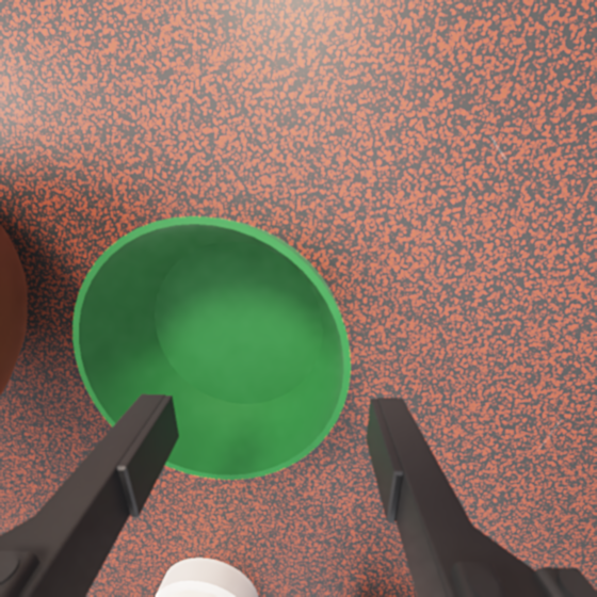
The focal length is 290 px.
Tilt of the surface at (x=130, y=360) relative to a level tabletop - 76 degrees
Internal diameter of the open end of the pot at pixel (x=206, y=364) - 5.2 in
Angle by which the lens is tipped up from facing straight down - 16 degrees
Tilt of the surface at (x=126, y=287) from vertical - 13 degrees
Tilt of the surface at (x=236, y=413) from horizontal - 66 degrees
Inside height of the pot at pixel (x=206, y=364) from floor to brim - 1.9 in
